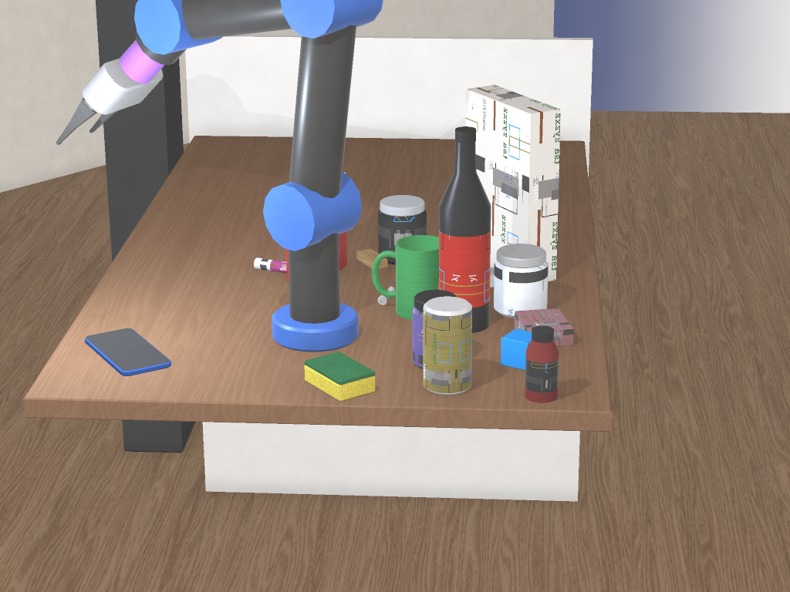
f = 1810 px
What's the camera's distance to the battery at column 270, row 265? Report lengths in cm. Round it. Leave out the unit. 293
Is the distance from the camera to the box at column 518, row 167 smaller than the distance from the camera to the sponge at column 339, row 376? no
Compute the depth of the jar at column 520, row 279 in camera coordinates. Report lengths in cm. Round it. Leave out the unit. 270
